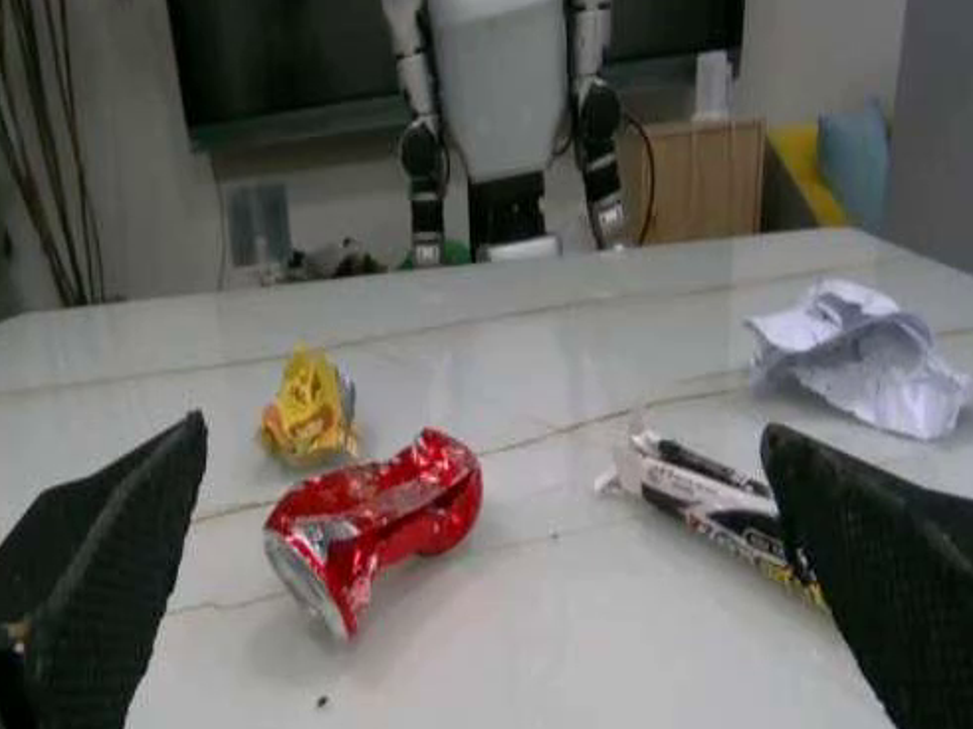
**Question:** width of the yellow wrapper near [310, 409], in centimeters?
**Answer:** 6.4 centimeters

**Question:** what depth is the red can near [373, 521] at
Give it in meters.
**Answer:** 0.314 meters

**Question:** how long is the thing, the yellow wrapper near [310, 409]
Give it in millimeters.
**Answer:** 94 millimeters

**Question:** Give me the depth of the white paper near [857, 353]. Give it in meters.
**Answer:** 0.430 meters

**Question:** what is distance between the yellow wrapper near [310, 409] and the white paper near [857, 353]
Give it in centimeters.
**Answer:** 38.4 centimeters

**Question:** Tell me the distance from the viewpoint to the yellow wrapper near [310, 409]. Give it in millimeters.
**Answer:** 489 millimeters

